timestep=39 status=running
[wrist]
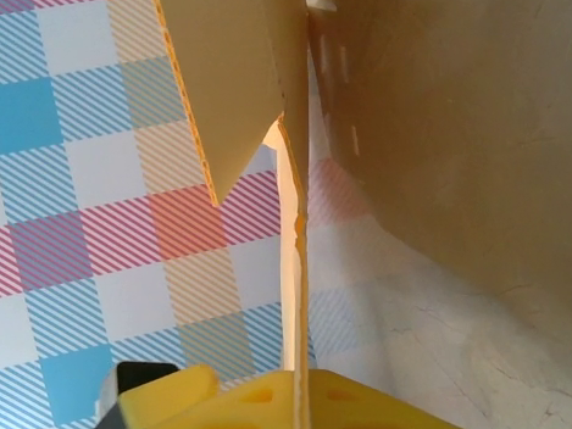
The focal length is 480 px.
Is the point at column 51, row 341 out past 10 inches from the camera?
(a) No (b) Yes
(b)
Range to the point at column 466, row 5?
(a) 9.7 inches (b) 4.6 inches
(b)
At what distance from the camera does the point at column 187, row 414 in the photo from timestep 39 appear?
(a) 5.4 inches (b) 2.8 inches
(b)
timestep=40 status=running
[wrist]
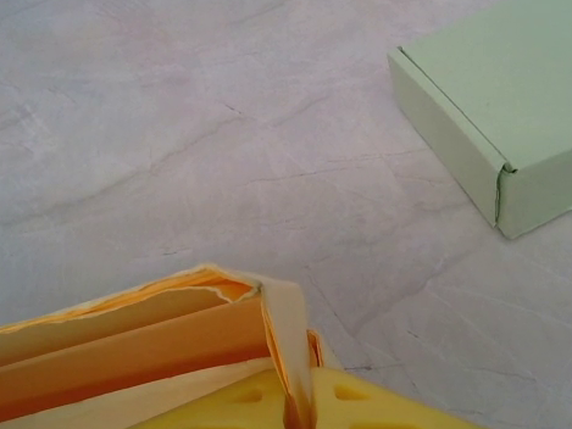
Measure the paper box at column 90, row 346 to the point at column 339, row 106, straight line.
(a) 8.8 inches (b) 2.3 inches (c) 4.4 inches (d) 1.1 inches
(a)
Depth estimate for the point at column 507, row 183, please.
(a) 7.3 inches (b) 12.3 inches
(a)
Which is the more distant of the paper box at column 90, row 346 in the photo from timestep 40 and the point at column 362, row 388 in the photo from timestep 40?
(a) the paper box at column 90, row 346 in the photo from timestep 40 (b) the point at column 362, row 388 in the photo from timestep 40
(a)
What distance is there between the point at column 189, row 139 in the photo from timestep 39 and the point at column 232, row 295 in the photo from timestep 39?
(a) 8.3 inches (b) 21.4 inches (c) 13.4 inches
(a)
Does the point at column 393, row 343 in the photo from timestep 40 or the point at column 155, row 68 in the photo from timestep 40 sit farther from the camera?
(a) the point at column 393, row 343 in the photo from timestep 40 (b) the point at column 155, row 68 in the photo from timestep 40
(b)
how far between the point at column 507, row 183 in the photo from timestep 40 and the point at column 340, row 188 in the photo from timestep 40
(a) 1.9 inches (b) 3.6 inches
(b)
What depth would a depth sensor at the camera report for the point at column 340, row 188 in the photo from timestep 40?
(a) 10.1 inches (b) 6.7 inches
(a)
